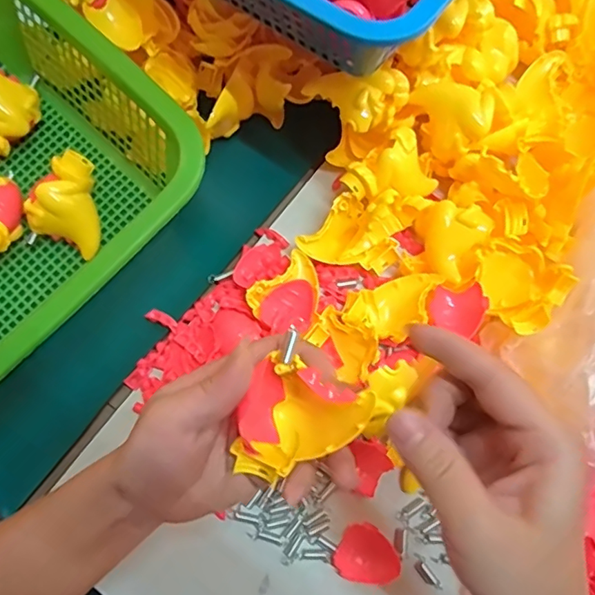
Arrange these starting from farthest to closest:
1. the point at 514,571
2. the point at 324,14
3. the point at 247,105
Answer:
the point at 247,105 → the point at 324,14 → the point at 514,571

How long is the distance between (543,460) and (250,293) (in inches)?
9.29

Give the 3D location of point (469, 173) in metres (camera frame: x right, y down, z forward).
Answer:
(0.131, -0.094, 0.414)

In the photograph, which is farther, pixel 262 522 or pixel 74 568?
pixel 262 522

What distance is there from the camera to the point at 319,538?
1.202 ft

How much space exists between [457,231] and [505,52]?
15.1 centimetres

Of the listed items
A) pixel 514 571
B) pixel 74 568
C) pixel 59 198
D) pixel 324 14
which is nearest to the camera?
pixel 514 571

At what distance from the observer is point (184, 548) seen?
0.360 metres

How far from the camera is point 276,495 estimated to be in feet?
1.221

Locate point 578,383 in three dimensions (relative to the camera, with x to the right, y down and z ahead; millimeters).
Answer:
(170, 53, 321)

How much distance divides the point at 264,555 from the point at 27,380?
0.231 metres

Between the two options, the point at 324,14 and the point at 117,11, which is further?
the point at 117,11

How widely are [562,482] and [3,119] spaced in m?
0.453

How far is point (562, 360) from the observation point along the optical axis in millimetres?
343

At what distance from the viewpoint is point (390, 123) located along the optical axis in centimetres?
40.6

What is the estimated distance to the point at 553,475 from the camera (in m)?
0.206

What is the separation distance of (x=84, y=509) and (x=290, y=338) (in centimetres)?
14.3

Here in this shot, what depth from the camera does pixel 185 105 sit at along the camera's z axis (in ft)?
1.462

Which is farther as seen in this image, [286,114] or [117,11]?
[286,114]

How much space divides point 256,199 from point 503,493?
342 mm

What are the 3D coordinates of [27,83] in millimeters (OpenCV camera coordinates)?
(-229, -181, 456)

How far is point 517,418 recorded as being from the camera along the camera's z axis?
0.709 ft

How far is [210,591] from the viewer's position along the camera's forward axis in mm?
356
